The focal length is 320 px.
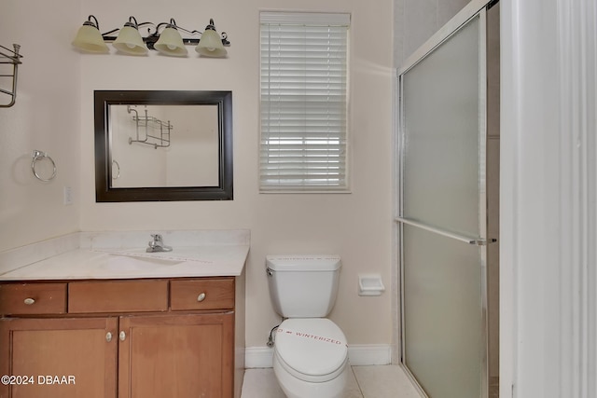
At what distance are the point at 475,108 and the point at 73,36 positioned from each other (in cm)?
221

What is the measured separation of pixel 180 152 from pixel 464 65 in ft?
5.23

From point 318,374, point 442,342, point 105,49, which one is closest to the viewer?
point 318,374

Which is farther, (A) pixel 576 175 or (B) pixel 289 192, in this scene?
(B) pixel 289 192

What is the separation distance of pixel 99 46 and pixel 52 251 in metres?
1.17

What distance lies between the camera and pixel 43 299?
1.37 m

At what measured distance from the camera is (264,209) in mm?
2043

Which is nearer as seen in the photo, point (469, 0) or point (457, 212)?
point (457, 212)

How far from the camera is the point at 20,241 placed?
5.02ft

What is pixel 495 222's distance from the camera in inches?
51.5

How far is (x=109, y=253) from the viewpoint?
6.00 feet

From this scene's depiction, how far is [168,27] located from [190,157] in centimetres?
75

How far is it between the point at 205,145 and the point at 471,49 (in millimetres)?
1487

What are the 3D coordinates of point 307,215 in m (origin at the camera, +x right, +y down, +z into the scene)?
(0.06, 0.11, 2.05)

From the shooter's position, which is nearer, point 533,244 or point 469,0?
point 533,244

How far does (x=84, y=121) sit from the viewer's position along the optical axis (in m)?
1.97

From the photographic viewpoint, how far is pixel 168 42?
5.92 feet

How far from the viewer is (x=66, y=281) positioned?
4.56 ft

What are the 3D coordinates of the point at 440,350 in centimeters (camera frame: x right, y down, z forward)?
(71, 76, 160)

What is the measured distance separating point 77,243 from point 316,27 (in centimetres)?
198

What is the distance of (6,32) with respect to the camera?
1406 mm

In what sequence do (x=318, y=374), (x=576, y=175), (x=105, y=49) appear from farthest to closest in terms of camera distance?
(x=105, y=49) > (x=318, y=374) > (x=576, y=175)

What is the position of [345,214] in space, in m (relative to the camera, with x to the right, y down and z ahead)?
(0.30, 0.10, 2.06)
